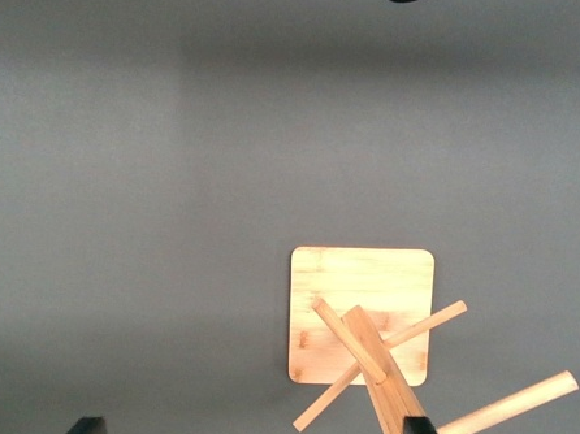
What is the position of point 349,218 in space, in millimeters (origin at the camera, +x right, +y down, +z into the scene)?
(68, 3, 584)

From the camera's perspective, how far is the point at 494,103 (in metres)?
0.578

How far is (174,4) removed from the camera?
0.571 meters

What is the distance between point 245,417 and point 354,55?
443mm

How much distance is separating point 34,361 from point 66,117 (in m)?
0.295

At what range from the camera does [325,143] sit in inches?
22.81

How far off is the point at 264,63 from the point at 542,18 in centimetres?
31.0

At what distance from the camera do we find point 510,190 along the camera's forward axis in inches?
22.96

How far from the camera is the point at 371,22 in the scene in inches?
22.58

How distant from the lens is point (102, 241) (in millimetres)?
583

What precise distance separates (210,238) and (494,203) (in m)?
0.330

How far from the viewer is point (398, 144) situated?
1.903 feet

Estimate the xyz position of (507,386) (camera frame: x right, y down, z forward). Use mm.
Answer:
(263, 205, 596)

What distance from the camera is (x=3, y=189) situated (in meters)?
0.579

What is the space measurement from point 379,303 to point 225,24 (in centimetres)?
35.9

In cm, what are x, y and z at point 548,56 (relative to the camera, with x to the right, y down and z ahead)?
(28.6, -17.7, 57.6)

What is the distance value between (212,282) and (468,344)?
0.313 m

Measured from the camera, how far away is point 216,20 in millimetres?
572
